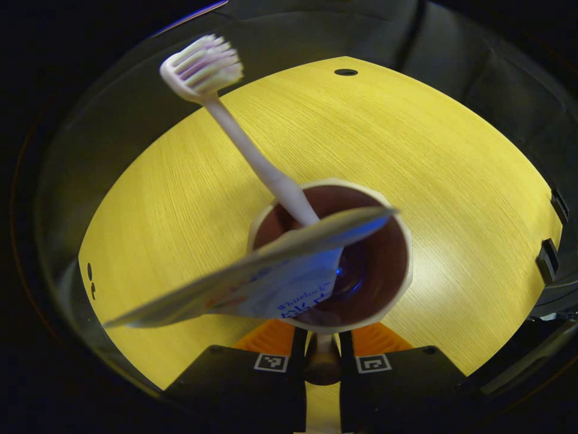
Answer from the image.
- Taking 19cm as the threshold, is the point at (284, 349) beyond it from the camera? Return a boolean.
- false
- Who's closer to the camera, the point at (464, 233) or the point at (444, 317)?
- the point at (444, 317)
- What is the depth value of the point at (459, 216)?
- 16.9cm
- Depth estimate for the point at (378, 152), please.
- 21.9cm
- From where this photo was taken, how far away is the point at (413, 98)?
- 24.6cm
